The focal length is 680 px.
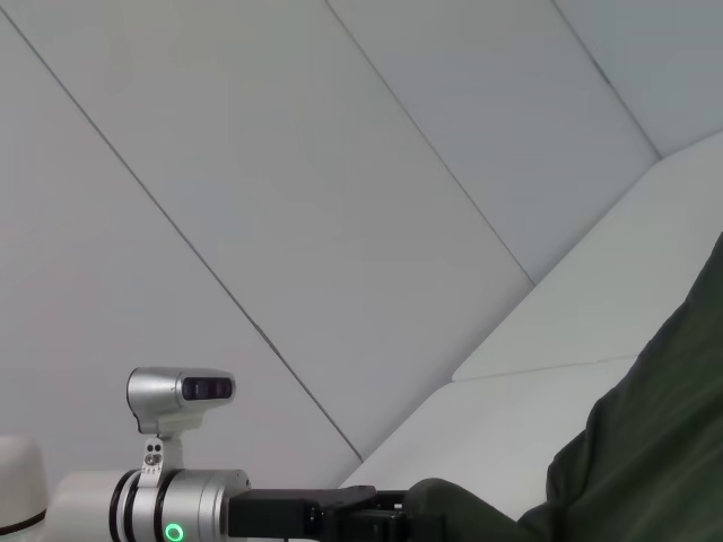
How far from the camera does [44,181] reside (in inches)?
33.21

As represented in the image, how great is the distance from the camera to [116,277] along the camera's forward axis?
0.861 m

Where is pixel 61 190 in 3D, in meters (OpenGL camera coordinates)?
(-0.377, 0.104, -0.850)

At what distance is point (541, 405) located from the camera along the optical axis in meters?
0.694

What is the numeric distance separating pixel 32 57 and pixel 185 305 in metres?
0.360

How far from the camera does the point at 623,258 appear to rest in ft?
2.989

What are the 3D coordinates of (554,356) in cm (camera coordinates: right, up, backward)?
(21.3, -9.3, -78.4)

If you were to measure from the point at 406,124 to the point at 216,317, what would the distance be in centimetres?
41.3

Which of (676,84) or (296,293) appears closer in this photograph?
(296,293)

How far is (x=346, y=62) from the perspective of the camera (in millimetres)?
1023

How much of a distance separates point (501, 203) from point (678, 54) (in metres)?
0.352

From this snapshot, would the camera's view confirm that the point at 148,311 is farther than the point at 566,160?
No

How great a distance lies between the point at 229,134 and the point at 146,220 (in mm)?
166

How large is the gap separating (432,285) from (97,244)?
469mm

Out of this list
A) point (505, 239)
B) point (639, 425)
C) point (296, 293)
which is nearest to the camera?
point (639, 425)

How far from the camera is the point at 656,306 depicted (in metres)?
0.712

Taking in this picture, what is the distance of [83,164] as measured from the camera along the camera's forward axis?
2.833 feet

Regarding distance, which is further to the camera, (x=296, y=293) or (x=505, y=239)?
(x=505, y=239)

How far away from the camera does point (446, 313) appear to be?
103.1 cm

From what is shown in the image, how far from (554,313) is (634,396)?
1.147 feet

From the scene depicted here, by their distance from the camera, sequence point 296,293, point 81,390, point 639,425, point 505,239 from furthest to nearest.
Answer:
point 505,239 → point 296,293 → point 81,390 → point 639,425

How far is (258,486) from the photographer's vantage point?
34.99 inches

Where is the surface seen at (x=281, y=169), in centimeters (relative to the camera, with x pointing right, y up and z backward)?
(-12.1, 14.8, -96.6)
